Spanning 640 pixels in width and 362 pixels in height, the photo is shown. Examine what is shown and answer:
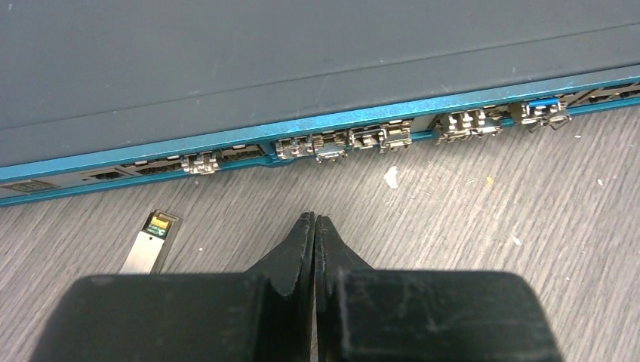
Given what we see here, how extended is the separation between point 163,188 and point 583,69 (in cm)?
18.6

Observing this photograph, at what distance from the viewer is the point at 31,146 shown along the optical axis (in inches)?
4.88

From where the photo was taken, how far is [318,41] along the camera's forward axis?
12.8 cm

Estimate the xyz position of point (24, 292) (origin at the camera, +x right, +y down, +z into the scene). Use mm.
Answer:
(-141, 52, 155)

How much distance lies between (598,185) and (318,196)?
13.1cm

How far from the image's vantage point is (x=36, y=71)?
13.2cm

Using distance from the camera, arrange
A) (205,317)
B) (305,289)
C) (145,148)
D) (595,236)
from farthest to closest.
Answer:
(595,236) → (145,148) → (305,289) → (205,317)

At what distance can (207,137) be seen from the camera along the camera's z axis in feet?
0.397

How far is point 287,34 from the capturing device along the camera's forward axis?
129 millimetres

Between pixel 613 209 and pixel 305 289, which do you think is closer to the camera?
pixel 305 289

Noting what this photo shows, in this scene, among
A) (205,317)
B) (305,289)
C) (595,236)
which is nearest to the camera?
(205,317)

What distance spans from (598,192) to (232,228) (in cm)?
17.2

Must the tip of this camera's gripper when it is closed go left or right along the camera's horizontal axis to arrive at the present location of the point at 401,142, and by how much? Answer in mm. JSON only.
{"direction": "right", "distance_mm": 38}

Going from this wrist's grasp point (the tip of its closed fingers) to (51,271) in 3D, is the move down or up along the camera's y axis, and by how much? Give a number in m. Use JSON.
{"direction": "down", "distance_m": 0.025}

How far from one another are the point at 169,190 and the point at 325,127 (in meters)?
0.091

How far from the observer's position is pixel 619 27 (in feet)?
0.398

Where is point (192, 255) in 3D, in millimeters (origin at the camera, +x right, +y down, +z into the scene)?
(-60, 34, 154)

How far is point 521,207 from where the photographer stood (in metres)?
0.151

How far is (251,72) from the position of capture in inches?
4.97

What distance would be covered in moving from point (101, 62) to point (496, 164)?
0.180m

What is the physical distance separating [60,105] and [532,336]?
0.535 feet

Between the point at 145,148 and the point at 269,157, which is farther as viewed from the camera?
the point at 269,157

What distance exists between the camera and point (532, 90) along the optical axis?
0.118 m

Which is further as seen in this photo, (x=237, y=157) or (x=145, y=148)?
(x=237, y=157)

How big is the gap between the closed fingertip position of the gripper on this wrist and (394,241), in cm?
3.8

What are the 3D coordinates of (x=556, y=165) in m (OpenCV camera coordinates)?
(0.113, -0.008, 0.154)

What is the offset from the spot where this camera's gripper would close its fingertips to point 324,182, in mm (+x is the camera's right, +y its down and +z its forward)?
(5, -18, 9)
